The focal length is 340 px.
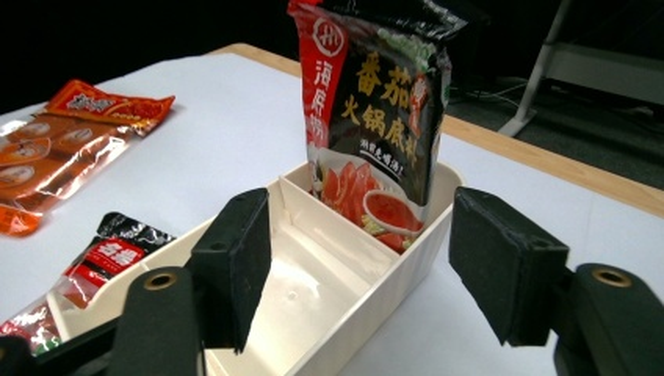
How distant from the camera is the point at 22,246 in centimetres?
31.5

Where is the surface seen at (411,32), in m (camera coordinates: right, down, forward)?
(0.033, -0.064, 0.140)

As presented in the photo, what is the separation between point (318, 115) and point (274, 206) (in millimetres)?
93

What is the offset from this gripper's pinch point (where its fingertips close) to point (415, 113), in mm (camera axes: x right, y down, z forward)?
(34, -44, 59)

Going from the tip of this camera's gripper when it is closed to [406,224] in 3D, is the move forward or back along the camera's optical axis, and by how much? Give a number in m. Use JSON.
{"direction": "forward", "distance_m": 0.099}

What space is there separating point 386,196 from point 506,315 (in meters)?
0.147

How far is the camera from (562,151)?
148.3 cm

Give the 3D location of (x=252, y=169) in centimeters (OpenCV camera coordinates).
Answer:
(-9.0, -2.1, 39.1)

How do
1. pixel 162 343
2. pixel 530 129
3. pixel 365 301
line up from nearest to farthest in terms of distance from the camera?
pixel 162 343 → pixel 365 301 → pixel 530 129

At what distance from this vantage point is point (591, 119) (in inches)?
65.23

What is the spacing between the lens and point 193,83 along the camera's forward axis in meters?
0.560

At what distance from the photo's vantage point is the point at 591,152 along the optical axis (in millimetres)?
1465

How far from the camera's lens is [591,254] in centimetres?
29.2

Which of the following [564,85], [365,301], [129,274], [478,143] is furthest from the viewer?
[564,85]

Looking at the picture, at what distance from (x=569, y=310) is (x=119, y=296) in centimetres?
24.8

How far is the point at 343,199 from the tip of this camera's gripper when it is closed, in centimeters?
14.8

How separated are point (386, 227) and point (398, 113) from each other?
0.075 meters

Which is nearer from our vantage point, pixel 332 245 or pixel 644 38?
pixel 332 245

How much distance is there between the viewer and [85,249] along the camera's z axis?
0.298 meters

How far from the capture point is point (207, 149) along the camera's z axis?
1.389ft

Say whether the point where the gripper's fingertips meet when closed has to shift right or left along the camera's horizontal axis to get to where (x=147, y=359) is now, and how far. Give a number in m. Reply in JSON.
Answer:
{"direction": "left", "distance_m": 0.035}

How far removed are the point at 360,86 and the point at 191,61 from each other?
0.531 m

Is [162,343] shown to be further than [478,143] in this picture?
No

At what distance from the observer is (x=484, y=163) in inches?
15.24

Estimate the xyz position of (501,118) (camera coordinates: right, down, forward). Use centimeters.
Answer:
(84.9, -34.7, 168.9)

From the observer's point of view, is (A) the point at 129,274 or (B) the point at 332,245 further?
(B) the point at 332,245

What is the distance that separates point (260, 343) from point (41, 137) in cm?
39.5
